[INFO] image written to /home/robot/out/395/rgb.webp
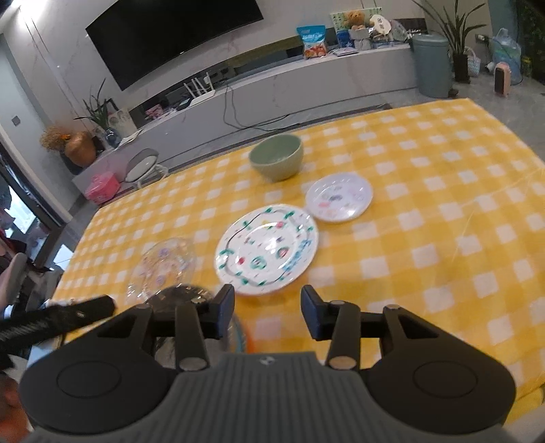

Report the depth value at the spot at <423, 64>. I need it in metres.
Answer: 1.11 metres.
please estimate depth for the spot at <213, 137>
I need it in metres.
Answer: 1.76 metres.
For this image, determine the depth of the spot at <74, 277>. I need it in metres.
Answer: 0.52 metres.
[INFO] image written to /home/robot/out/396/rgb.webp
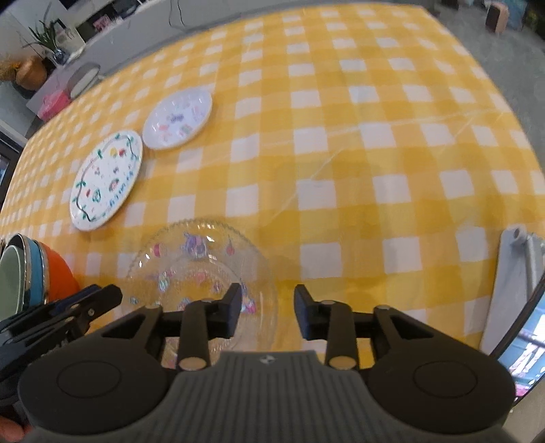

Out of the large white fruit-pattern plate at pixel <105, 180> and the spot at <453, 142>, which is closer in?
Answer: The spot at <453, 142>.
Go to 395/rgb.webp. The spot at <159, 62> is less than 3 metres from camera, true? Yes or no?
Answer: Yes.
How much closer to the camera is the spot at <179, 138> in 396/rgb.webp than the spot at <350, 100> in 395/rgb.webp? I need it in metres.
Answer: 1.22 metres.
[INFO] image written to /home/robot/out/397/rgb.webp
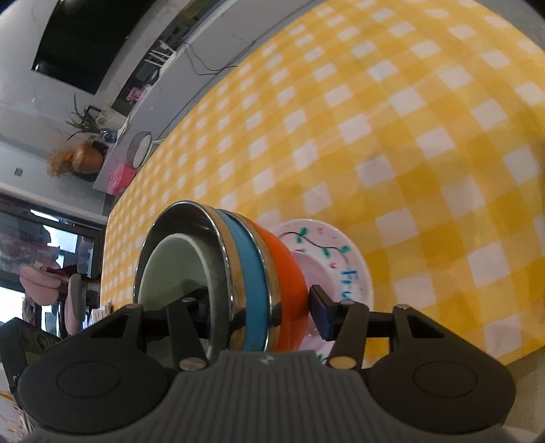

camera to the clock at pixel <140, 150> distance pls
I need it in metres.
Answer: 1.54 metres.
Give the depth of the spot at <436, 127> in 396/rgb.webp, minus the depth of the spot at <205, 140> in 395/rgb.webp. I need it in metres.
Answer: -1.58 metres.
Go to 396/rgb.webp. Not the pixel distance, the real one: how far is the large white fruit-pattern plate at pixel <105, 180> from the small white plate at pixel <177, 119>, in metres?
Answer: 0.12 metres.
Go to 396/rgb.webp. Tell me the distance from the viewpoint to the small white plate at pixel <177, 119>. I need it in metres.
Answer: 0.28 metres.
